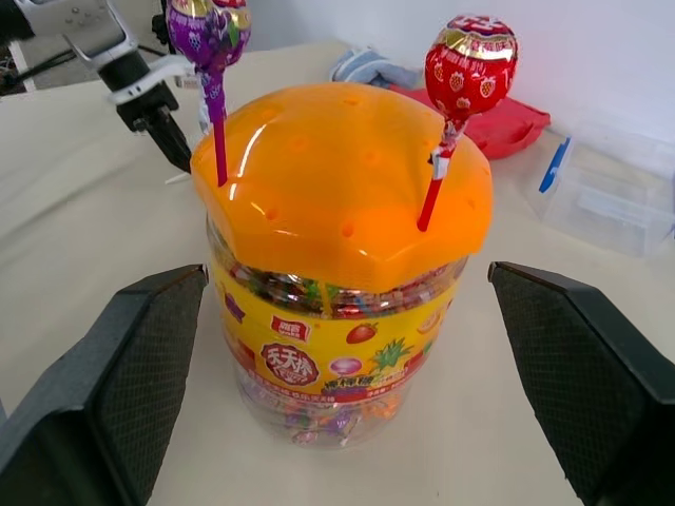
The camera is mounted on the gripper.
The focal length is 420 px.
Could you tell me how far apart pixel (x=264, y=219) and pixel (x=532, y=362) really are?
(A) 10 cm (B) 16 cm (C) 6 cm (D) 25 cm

A

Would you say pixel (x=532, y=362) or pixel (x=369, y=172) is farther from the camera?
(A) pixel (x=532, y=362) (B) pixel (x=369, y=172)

B

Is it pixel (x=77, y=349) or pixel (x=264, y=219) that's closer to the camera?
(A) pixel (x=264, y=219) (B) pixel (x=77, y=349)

B

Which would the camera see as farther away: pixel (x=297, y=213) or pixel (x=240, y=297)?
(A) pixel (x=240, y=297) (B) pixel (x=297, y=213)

A

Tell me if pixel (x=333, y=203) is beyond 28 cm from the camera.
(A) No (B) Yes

A

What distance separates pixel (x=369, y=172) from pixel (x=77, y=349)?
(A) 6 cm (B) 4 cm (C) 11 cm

C

